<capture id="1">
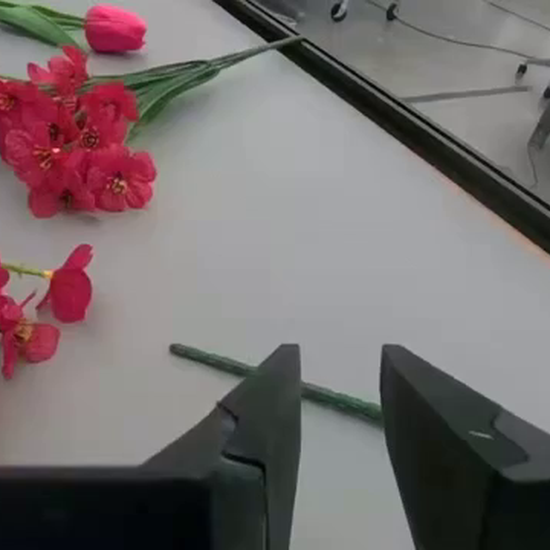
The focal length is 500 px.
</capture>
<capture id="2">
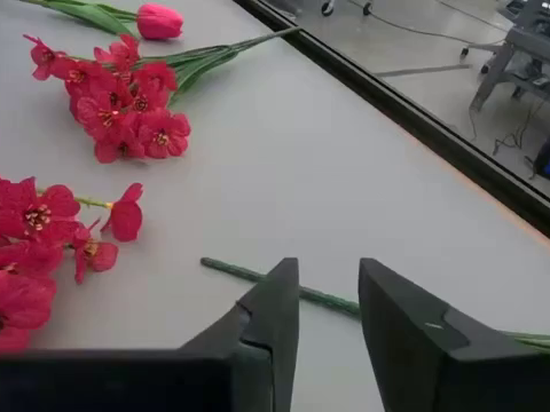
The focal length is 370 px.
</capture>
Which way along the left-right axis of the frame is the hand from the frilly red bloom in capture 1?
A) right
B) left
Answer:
A) right
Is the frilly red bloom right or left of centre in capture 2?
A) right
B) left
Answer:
B) left
